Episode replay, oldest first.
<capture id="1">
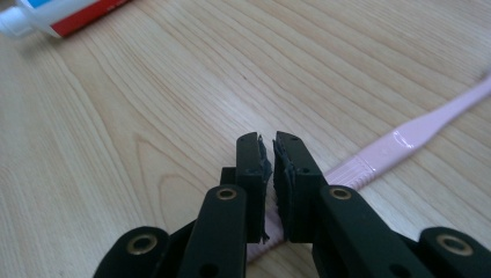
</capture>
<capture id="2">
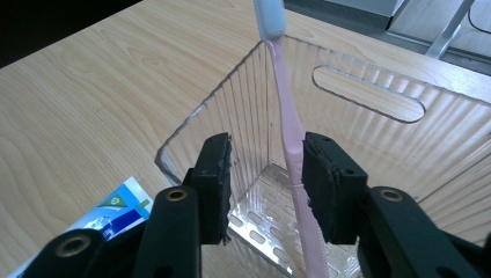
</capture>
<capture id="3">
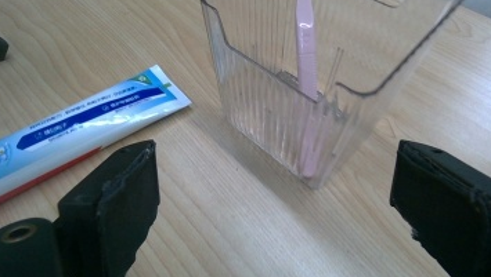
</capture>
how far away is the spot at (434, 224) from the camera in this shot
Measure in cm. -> 7.2 cm
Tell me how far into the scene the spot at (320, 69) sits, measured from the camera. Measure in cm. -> 24.4 cm
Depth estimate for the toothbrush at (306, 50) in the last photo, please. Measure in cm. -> 19.5 cm
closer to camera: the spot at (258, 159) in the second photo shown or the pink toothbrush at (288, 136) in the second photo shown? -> the pink toothbrush at (288, 136) in the second photo shown
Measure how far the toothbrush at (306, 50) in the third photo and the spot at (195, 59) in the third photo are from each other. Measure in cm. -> 13.4 cm
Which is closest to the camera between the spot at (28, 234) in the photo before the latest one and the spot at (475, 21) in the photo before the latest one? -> the spot at (28, 234) in the photo before the latest one
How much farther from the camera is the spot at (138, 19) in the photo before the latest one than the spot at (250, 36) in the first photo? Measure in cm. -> 23.3 cm
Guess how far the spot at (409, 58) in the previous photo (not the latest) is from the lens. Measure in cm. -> 29.0 cm
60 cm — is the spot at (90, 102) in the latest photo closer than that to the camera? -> yes
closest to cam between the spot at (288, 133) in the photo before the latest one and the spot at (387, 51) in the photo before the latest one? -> the spot at (288, 133) in the photo before the latest one
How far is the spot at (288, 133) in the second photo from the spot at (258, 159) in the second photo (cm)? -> 7.8 cm
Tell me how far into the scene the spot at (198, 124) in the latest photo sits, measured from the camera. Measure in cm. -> 24.9 cm
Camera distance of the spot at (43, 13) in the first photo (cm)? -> 16.6 cm
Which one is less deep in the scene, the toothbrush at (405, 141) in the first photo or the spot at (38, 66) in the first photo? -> the toothbrush at (405, 141) in the first photo
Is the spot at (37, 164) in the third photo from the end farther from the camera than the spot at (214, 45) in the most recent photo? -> no
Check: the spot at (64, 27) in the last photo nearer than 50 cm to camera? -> yes
